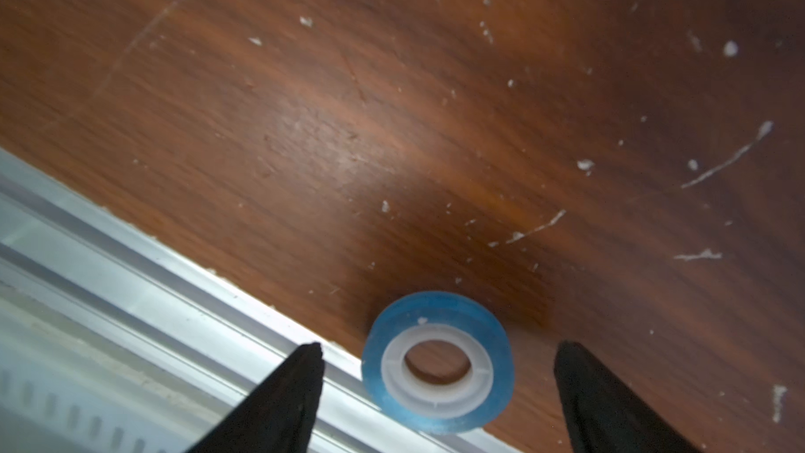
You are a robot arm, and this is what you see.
### If I wanted my jaws lined up with the blue-tinted tape roll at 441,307, how far would I slide sideways (centimeters)? Tell me briefly.
0.5 cm right or so.

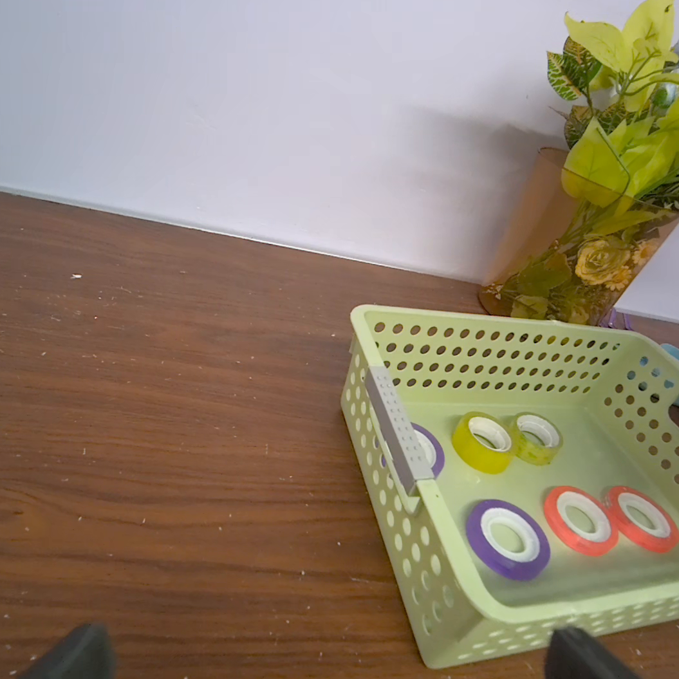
### If I wanted my jaws lined up with the red tape roll at 623,499, how far would I slide sideways (centimeters)? Tell me briefly.
23.9 cm right or so.

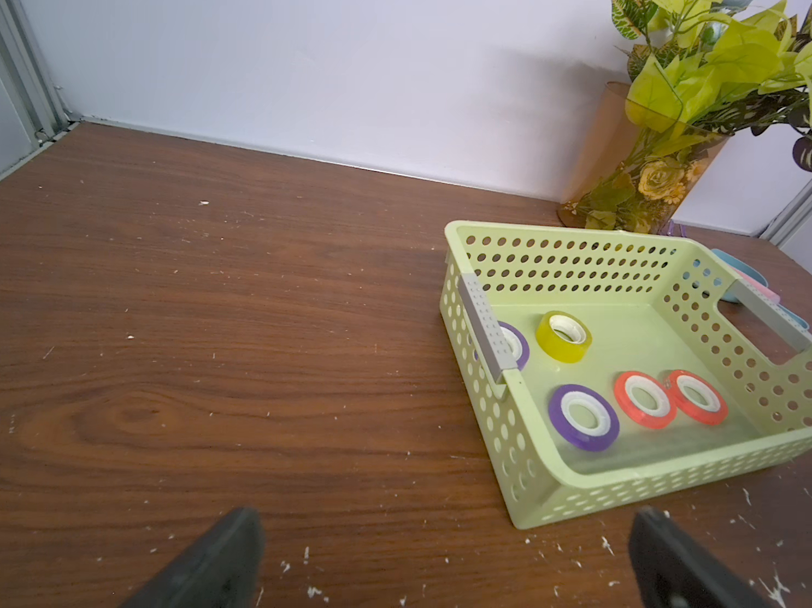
### If I wanted my jaws lined up with the purple tape roll at 594,438, how far would I slide sideways (centimeters)? Tell me briefly.
11.2 cm right or so.

